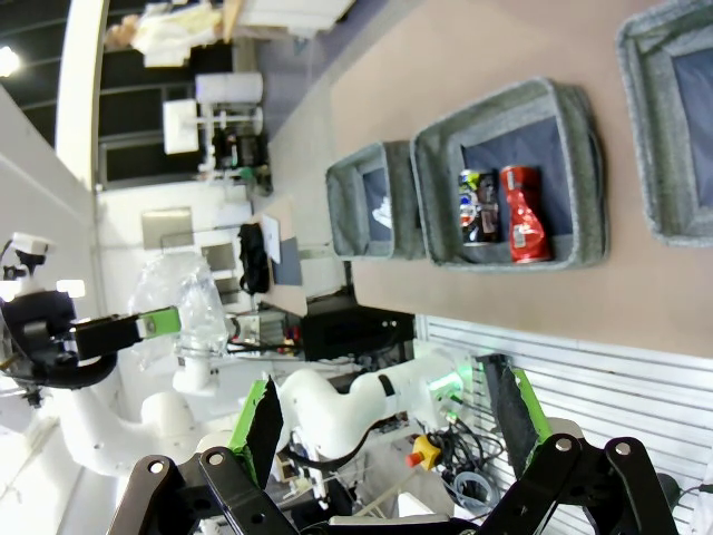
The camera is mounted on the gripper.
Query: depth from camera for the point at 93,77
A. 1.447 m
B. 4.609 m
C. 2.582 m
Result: B
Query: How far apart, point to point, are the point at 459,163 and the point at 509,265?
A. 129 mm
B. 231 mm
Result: B
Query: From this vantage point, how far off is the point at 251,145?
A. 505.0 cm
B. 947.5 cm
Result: A
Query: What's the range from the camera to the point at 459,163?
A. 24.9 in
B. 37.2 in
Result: A
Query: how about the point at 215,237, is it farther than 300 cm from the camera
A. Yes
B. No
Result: A
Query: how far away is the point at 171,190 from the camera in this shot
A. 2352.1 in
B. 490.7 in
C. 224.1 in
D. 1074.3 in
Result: C
